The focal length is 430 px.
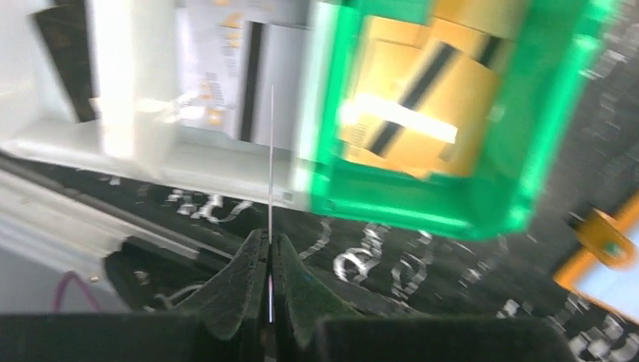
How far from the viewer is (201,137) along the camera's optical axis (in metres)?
0.320

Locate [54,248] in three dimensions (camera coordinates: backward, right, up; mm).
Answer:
(-393, -263, -67)

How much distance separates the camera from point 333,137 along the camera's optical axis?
235mm

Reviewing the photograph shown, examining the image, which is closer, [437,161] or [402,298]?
[437,161]

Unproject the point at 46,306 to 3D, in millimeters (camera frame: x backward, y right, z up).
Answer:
(-426, -296, -136)

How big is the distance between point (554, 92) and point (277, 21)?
167 mm

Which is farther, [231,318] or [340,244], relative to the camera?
[340,244]

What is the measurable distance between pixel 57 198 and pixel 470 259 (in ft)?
1.203

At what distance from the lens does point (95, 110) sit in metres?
0.319

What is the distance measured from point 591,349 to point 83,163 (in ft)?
1.424

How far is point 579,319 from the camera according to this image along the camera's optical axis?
14.13 inches

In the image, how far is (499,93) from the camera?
286 mm

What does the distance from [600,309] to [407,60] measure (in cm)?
25.4

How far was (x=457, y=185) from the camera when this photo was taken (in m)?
0.315

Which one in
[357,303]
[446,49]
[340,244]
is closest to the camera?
[446,49]

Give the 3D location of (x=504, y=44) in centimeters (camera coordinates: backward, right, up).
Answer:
(-27.4, 11.3, 8.4)

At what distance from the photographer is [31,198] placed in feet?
1.225

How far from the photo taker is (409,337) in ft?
0.109

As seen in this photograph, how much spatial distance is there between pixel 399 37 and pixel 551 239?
0.190m

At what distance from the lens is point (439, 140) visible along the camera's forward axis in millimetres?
303

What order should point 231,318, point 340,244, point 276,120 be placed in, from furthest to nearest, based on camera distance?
1. point 340,244
2. point 276,120
3. point 231,318

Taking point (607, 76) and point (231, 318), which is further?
point (607, 76)

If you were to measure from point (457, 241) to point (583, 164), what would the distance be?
0.100 m
